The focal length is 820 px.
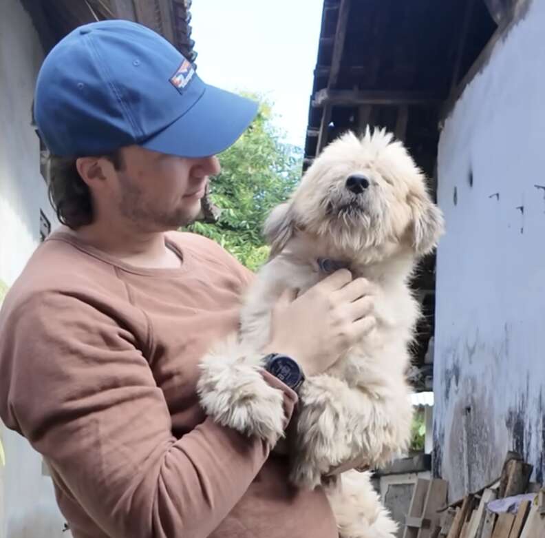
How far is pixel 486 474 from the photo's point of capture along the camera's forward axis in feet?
18.7

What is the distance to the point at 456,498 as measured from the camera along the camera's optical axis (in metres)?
6.50

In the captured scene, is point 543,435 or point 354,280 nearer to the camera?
point 354,280

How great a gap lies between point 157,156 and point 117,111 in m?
0.12

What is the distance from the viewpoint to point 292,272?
2211 mm

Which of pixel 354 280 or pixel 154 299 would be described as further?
pixel 354 280

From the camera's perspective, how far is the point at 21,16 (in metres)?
5.07

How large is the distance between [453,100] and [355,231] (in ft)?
17.8

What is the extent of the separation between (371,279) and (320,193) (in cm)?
27

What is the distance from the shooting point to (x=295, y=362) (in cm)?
169

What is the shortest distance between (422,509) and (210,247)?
17.0 feet

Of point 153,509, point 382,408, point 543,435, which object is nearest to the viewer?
point 153,509

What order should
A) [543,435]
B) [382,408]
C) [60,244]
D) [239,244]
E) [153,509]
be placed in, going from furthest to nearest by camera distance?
1. [239,244]
2. [543,435]
3. [382,408]
4. [60,244]
5. [153,509]

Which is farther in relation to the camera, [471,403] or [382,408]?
[471,403]

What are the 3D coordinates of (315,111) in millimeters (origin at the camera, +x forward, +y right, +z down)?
(7766, 409, -1493)

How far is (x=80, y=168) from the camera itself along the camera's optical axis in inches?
65.5

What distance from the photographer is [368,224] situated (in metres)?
2.10

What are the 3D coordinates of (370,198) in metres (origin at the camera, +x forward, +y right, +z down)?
(2.11, 0.25, -0.18)

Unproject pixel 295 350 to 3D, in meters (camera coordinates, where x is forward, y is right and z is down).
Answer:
(1.73, 0.05, 0.17)

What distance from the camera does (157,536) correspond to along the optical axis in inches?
55.2

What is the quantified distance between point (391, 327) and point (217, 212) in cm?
456

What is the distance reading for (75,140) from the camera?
1585 mm

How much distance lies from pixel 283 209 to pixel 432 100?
218 inches
